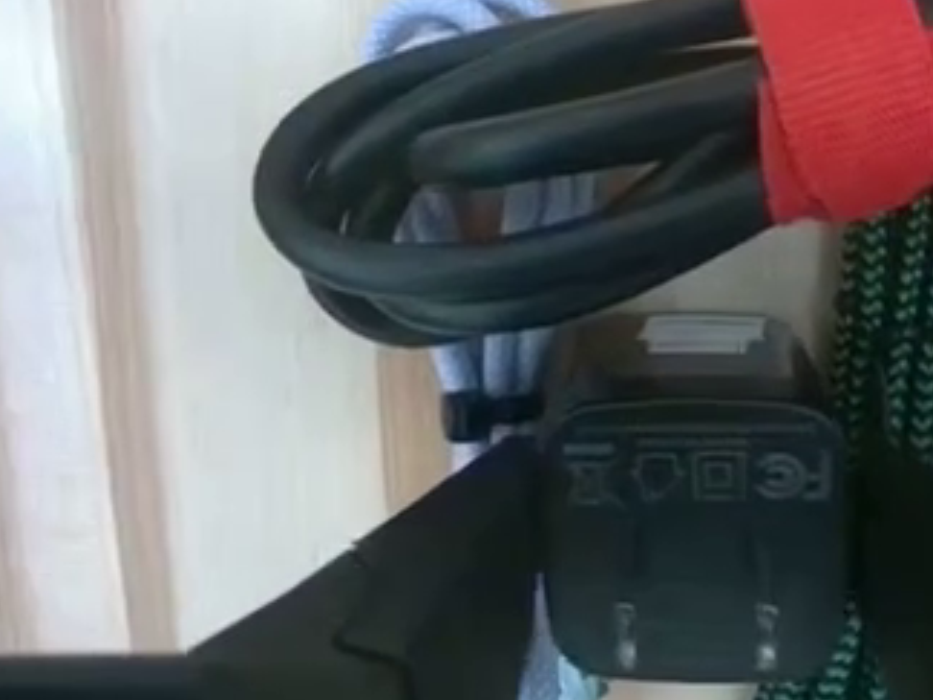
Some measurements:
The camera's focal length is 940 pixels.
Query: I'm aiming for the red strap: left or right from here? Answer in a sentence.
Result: Compared with the jaws, the red strap is off to the right.
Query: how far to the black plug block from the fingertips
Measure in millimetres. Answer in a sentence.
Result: The black plug block is located 18 millimetres from the end effector's fingertips.
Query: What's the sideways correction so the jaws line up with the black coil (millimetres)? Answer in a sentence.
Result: To be in line with the black coil, the fingertips should slide 8 millimetres to the left.
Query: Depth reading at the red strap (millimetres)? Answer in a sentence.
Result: In camera coordinates, the red strap has a depth of 77 millimetres.
